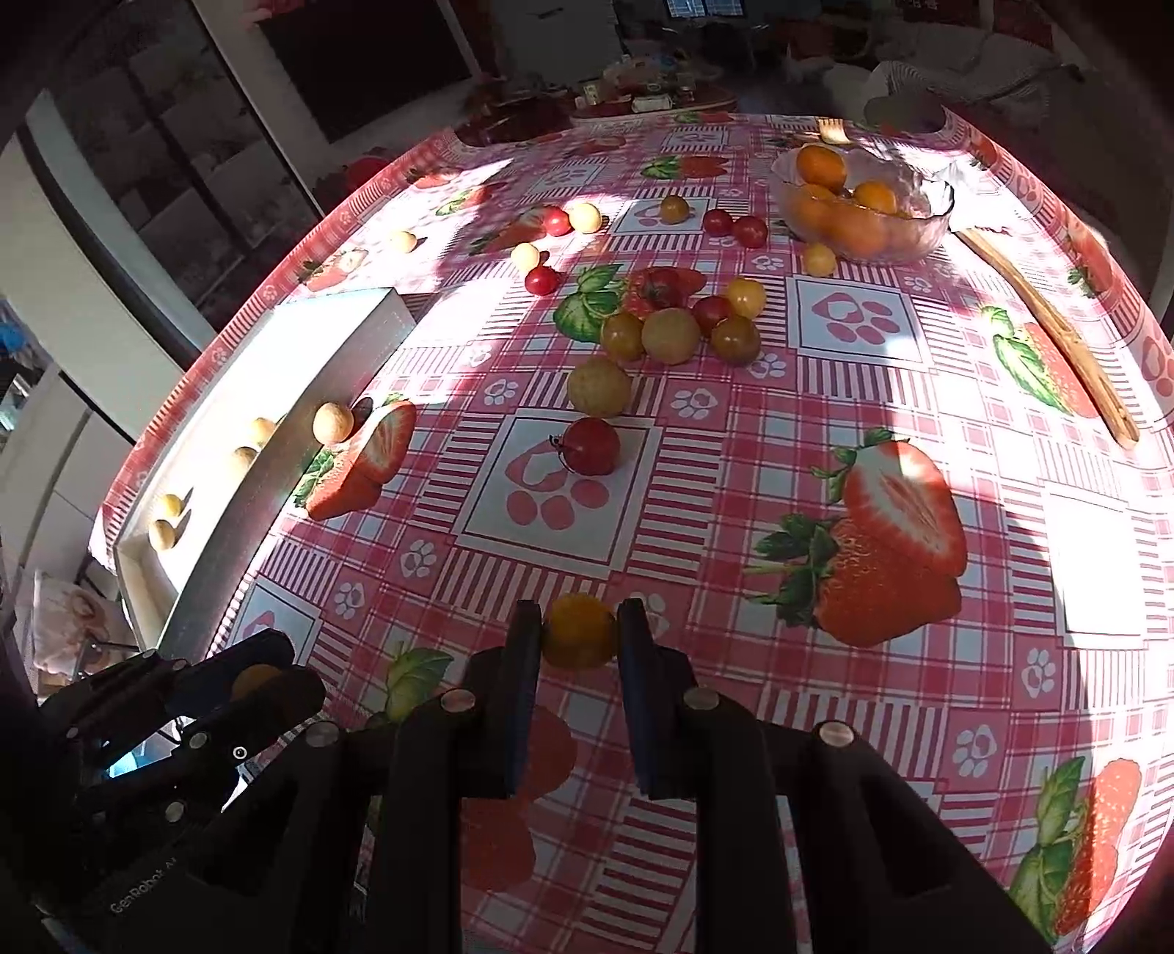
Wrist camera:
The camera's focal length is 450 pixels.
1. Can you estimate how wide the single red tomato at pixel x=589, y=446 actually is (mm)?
24 millimetres
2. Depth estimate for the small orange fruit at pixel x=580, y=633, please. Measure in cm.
11.4 centimetres
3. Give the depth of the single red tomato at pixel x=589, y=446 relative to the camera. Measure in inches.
6.6 inches
